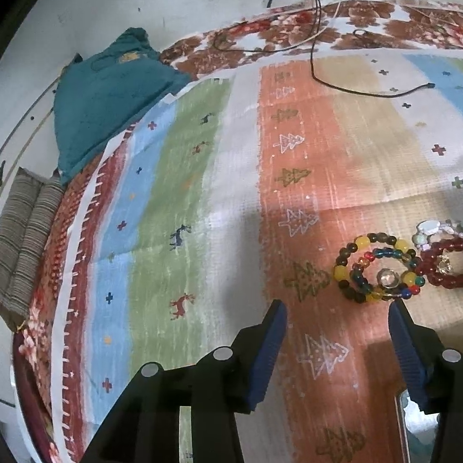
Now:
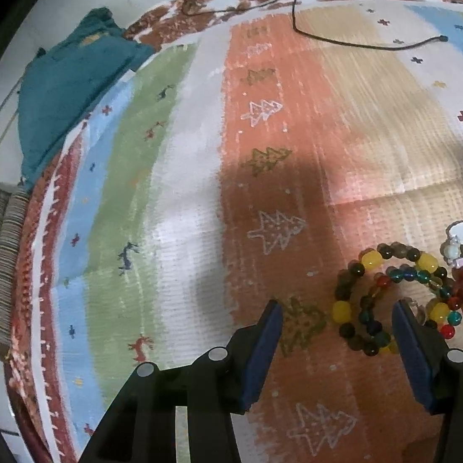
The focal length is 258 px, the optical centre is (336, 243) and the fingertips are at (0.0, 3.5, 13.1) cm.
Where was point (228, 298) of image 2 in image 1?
[262, 262]
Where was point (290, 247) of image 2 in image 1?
[307, 232]
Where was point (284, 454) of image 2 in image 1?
[292, 377]
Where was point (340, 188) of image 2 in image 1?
[343, 197]
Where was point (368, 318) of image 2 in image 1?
[359, 276]
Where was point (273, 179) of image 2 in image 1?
[297, 189]
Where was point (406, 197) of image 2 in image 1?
[388, 204]
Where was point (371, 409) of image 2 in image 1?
[358, 344]
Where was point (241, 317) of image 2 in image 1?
[271, 274]
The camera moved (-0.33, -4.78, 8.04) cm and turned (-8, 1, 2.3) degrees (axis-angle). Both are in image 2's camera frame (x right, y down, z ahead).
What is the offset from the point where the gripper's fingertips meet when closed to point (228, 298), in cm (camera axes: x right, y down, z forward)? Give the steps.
In image 1: (262, 262)
Lens distortion: noticeable, but triangulation still works here
Corrected for the turn = (262, 262) rotated by (8, -1, -2.3) degrees = (257, 229)
Parallax in y = 229 - 298 = -69 px
Pixels from centre = 229 - 243 = -14 px
Depth = (focal length · move down - pixels from centre · move ahead) / parallax = (258 · (-4.78) - (-14) · 8.04) / (-69) = (-1233.24 - (-112.56)) / (-69) = -1120.68 / (-69) = 16.2 cm
Right of the camera ≈ -7.4 cm
Down from the camera ≈ 3.7 cm
Offset = (right, down, depth) - fingertips = (-7.4, 3.7, 16.2) - (0.0, 3.5, 13.1) = (-7.4, 0.2, 3.1) cm
Would the fingertips close on that exact spot? no
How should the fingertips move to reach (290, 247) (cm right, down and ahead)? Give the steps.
In image 1: (307, 232)
Lens distortion: small
Corrected for the turn = (307, 232) rotated by (8, -1, -2.3) degrees = (301, 197)
Parallax in y = 197 - 247 = -50 px
Pixels from centre = 197 - 243 = -46 px
Depth = (focal length · move down - pixels from centre · move ahead) / parallax = (258 · (-4.78) - (-46) · 8.04) / (-50) = (-1233.24 - (-369.84)) / (-50) = -863.4 / (-50) = 17.3 cm
Right of the camera = (x - centre x) · depth / focal length = (290 - 336) · 17.3 / 258 = -3.1 cm
Down from the camera = (y - centre y) · depth / focal length = (247 - 243) · 17.3 / 258 = 0.3 cm
Offset = (right, down, depth) - fingertips = (-3.1, 0.3, 17.3) - (0.0, 3.5, 13.1) = (-3.1, -3.2, 4.2) cm
Would the fingertips close on that exact spot? no
